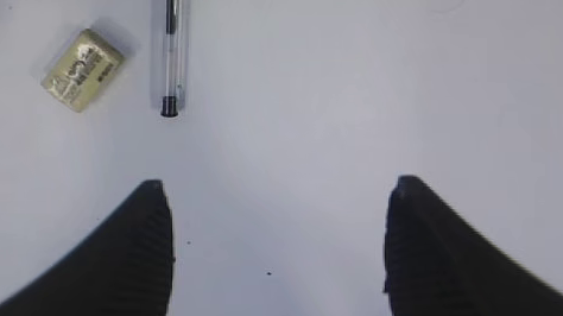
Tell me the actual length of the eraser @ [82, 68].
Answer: about 34 millimetres
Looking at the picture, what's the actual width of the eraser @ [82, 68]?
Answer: about 24 millimetres
